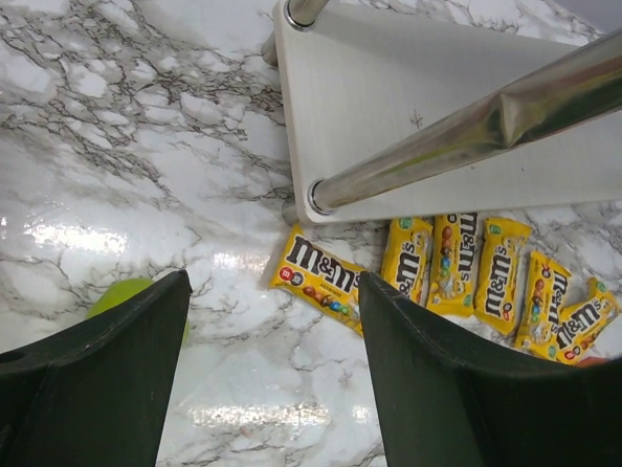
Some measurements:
Question: Would moving the gripper 0.09 m in its pointing direction leave it still before the packet at (404, 260)?
Answer: yes

Question: How far should you strafe to line up with the packet at (404, 260)? I need it in metres.
Answer: Around 0.120 m right.

